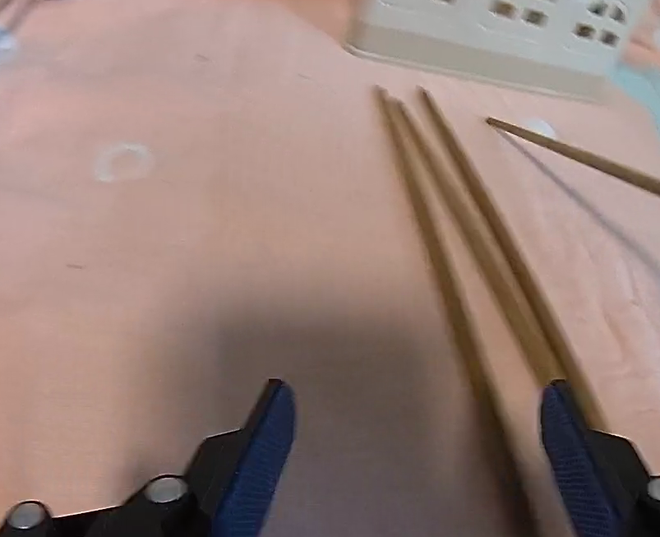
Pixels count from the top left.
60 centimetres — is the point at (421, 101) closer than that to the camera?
yes
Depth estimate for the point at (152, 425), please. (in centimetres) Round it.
The estimated depth of the point at (152, 425) from the camera is 14 centimetres.
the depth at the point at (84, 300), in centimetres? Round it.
The point at (84, 300) sits 17 centimetres from the camera.
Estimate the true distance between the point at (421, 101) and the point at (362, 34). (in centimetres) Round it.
The distance separating the point at (421, 101) and the point at (362, 34) is roughly 6 centimetres.
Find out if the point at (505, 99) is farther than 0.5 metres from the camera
no
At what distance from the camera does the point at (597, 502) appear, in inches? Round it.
The range from the camera to the point at (597, 502) is 3 inches.
